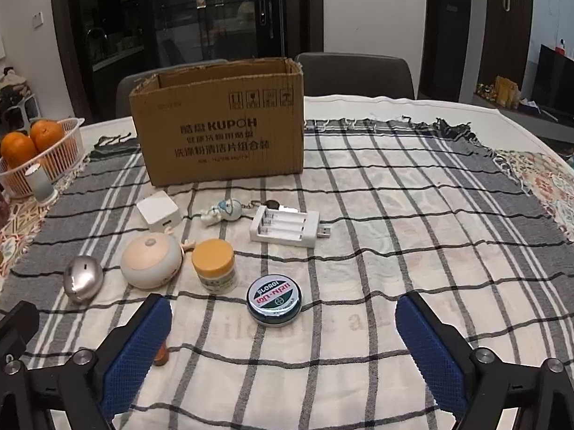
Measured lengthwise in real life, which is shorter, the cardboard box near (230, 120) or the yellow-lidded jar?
The yellow-lidded jar
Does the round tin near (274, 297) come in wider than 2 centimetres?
Yes
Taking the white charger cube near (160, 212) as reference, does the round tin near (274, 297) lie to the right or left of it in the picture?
Right
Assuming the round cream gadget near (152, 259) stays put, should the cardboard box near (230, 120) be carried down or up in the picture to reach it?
Down
